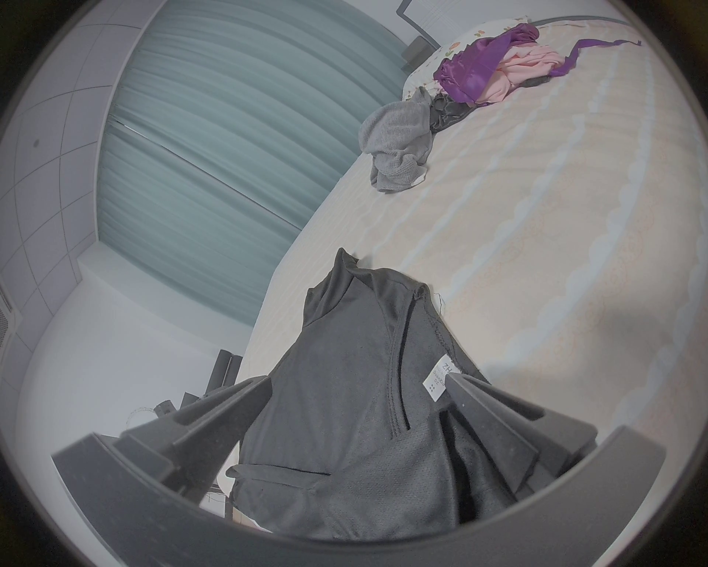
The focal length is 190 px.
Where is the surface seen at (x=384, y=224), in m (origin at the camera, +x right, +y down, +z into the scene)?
(0.053, -0.102, 0.318)

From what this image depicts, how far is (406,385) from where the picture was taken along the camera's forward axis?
5.79 inches

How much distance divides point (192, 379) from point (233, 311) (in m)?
0.988

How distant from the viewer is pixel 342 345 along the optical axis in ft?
0.801

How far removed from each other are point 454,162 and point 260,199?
5.214 feet

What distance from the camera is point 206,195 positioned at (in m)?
1.314

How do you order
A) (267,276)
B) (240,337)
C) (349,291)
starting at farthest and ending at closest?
(240,337) > (267,276) > (349,291)

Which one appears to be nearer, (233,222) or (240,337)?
(233,222)

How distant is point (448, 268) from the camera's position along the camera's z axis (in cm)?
17.2

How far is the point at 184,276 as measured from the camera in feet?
5.826

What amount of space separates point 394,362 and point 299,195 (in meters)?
1.563

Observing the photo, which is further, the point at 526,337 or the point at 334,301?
the point at 334,301

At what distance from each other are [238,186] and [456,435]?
5.975ft

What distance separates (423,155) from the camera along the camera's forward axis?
1.026ft

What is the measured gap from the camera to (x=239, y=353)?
212.0 cm

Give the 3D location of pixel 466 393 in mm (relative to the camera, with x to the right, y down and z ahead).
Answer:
(49, 47, 68)

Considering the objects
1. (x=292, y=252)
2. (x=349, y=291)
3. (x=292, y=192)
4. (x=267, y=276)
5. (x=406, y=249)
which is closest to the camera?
(x=406, y=249)

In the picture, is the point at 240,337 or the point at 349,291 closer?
the point at 349,291

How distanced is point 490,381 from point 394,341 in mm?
94

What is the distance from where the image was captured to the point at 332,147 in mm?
1228

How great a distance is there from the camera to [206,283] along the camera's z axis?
189.9 centimetres

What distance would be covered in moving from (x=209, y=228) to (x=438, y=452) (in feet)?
6.911

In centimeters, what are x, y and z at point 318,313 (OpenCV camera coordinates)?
(-6.0, 5.2, 32.8)
